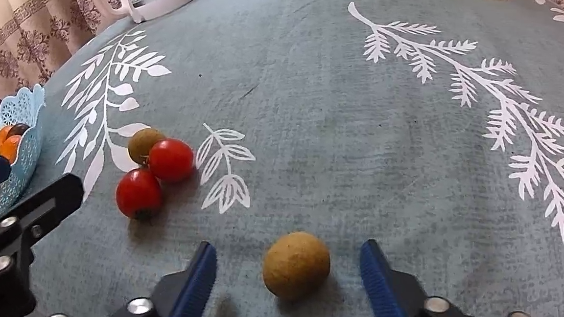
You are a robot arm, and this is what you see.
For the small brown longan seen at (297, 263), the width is 2.9 cm.
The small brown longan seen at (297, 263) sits 11.0 cm from the camera.
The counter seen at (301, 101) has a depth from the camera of 19.5 cm.
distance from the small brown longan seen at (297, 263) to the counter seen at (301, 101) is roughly 11.7 cm
